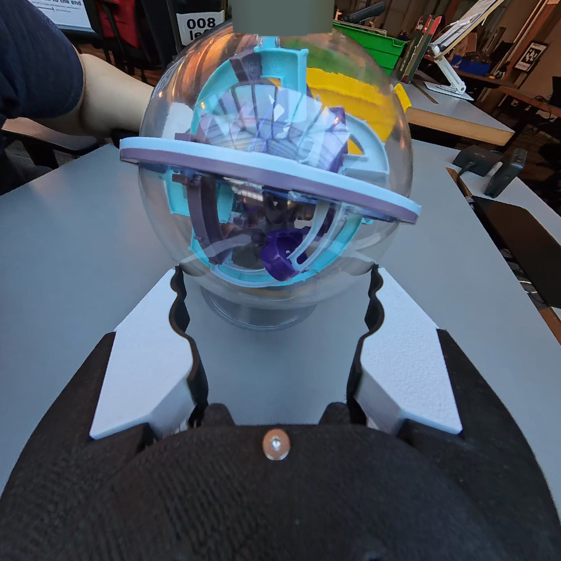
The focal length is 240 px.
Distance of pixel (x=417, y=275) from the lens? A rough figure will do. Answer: 10 in
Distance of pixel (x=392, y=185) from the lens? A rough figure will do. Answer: 4 in
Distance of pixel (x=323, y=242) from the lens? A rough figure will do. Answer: 4 in
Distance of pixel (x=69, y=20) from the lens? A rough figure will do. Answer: 23 in
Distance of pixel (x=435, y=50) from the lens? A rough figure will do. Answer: 31 in
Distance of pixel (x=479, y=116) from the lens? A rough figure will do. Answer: 26 in
